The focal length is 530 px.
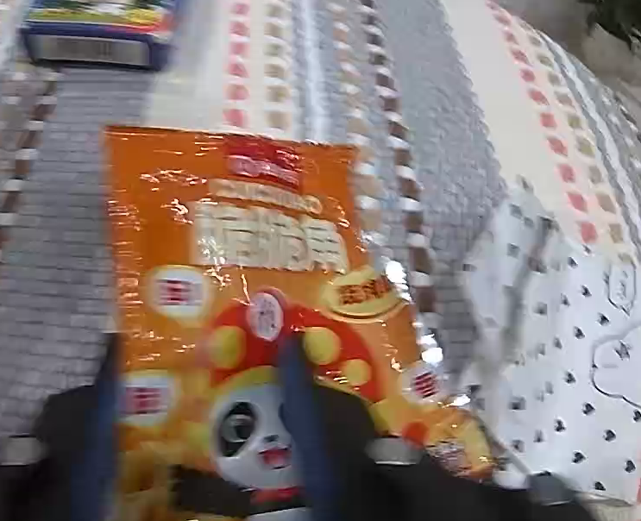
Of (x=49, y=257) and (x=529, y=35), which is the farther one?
(x=529, y=35)

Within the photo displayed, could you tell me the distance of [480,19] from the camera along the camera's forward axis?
0.23 m

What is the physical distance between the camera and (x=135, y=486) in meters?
0.10

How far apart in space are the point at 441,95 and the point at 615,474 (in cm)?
14.8

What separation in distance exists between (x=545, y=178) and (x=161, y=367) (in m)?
0.15

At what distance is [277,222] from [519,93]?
13.3 centimetres

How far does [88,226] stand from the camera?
0.472 ft

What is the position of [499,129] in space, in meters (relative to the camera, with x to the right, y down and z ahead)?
(0.070, -0.048, 0.193)

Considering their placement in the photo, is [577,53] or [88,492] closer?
[88,492]

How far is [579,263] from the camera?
0.17m

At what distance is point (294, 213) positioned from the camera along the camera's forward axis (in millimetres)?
141

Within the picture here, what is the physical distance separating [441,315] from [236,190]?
6.7cm

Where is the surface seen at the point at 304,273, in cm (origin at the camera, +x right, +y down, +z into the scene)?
(-0.4, 0.3, 13.4)

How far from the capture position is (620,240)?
0.578 ft

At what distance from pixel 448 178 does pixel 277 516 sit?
0.12 meters

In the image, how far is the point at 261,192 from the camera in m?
0.14

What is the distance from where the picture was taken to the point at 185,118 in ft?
0.56

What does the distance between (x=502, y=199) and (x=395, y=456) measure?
4.58 inches

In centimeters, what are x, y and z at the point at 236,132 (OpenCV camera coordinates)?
(-2.7, -4.2, 17.1)

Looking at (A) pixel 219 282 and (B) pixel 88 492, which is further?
(A) pixel 219 282

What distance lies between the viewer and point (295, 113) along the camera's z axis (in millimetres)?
180

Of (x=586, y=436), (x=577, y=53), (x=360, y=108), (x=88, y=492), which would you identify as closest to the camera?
(x=88, y=492)

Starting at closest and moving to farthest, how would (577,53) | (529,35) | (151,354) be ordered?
(151,354) < (529,35) < (577,53)
